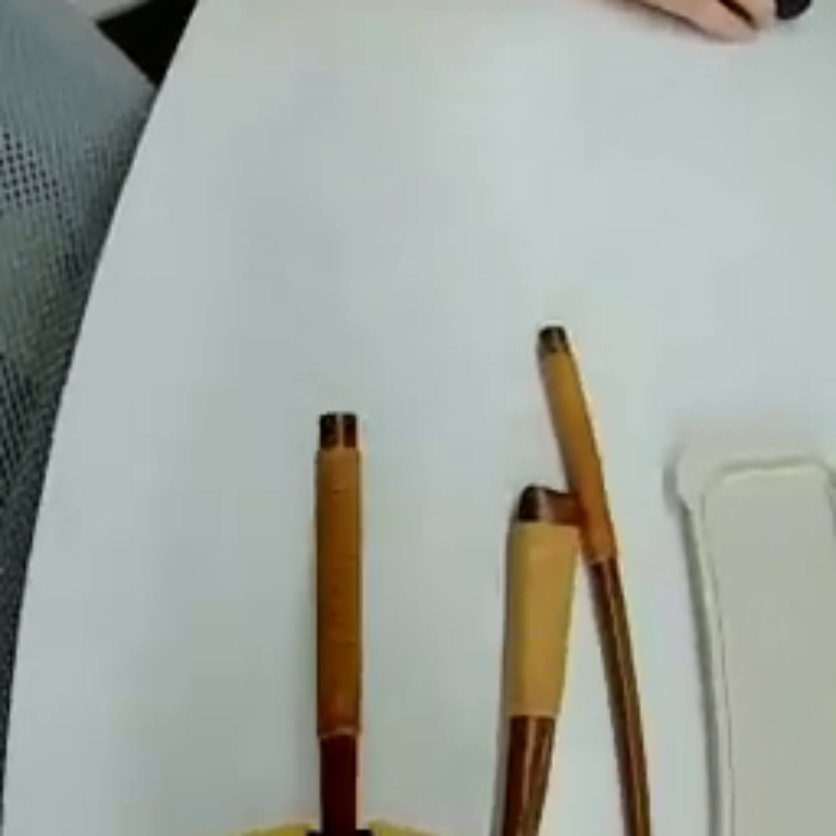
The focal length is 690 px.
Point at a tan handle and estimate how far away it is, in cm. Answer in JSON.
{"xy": [337, 599], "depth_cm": 12.9}
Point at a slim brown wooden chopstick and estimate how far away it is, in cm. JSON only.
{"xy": [556, 354], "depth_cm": 16.9}
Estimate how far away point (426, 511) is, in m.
0.168
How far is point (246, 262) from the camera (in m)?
0.190
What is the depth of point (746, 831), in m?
0.140
